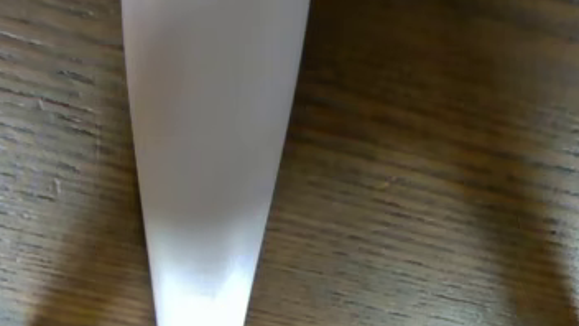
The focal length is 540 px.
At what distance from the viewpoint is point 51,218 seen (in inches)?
3.28

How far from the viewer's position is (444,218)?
0.269ft

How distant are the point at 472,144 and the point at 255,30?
3.5cm

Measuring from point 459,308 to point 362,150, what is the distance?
3.4 cm

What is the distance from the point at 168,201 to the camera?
3.07 inches

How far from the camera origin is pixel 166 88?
0.07 meters

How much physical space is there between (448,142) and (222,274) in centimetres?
3.9

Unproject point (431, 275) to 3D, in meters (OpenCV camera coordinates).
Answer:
(0.024, 0.019, 0.087)

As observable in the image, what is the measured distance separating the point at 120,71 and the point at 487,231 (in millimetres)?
60

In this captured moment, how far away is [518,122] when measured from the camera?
0.07 metres

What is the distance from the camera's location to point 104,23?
7.2 centimetres

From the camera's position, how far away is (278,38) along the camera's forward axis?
0.07 metres

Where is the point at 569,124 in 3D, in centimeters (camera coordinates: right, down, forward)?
(4.0, -0.6, 7.5)

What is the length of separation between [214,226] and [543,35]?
5.3cm

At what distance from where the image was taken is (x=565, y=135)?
7.6 cm

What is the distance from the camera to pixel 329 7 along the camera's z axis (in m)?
0.07

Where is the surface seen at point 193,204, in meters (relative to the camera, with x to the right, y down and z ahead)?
(-0.014, 0.006, 0.078)
